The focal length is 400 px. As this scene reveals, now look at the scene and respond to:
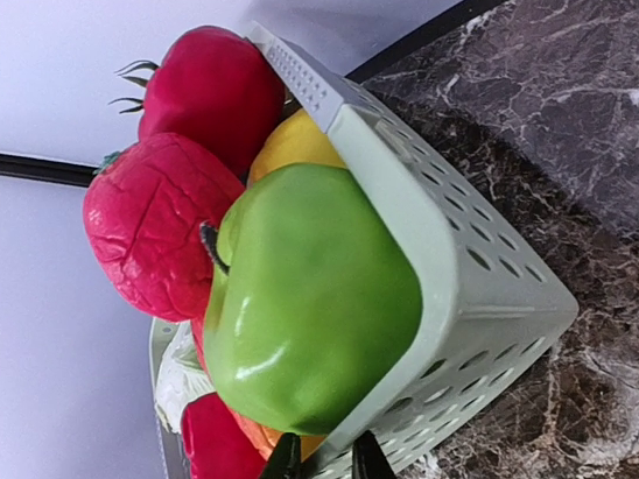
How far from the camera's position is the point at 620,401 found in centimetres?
9.3

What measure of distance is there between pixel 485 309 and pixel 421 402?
33 mm

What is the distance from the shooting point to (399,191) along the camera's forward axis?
80mm

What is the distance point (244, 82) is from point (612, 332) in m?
0.161

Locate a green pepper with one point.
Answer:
[315, 304]

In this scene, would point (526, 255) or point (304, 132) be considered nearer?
point (526, 255)

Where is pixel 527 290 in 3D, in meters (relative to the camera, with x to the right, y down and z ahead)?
(0.050, 0.012, 0.087)

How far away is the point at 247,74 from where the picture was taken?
14.9 cm

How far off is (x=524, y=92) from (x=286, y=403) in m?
0.144

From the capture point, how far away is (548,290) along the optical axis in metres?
0.098

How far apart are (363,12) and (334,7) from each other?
0.018 metres

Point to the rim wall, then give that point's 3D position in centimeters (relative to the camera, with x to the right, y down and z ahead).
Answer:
(465, 282), at (2.6, 0.7, 6.6)

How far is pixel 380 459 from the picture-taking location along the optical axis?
7.3cm

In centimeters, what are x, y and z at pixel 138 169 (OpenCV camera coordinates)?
(-5.9, -2.3, 11.9)

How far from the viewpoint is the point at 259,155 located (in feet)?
0.511

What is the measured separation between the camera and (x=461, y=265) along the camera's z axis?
2.66 inches

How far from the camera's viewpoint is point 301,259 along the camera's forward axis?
0.270ft

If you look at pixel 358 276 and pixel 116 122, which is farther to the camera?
pixel 116 122

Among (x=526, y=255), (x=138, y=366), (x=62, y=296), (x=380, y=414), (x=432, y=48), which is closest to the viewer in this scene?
(x=380, y=414)
